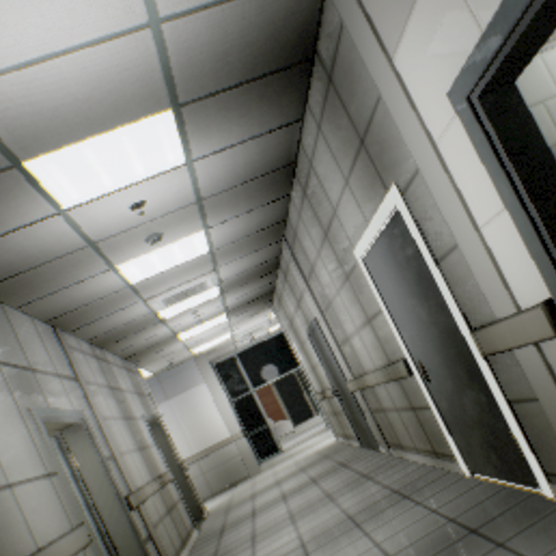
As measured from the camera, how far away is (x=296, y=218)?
820 centimetres

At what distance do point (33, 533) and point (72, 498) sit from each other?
3.58 feet

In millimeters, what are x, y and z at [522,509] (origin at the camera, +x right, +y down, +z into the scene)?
(1542, 1453, 4080)

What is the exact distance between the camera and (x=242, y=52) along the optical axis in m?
4.36

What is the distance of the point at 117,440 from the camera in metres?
9.16

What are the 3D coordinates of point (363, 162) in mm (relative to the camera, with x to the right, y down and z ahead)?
(632, -807, 4817)

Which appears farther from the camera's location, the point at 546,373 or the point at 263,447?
the point at 263,447

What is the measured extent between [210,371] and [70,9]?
14.9 metres

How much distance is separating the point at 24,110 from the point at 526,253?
277 cm

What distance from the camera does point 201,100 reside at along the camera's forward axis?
15.6 feet

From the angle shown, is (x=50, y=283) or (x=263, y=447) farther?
(x=263, y=447)

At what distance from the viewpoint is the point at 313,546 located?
6.25m

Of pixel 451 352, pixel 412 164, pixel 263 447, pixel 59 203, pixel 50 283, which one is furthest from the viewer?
pixel 263 447

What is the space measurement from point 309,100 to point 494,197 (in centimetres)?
266

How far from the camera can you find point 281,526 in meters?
8.16

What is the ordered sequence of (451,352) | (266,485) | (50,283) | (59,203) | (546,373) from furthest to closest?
(266,485) > (50,283) > (59,203) > (451,352) > (546,373)

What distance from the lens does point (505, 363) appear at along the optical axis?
385 centimetres

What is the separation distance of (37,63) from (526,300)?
267 centimetres

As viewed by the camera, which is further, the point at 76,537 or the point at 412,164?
the point at 76,537

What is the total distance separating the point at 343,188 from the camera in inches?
221

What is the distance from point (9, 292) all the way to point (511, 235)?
16.7 ft

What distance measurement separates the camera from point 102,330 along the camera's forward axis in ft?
33.4

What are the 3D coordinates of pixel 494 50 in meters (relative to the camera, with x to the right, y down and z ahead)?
(0.84, -0.87, 2.54)
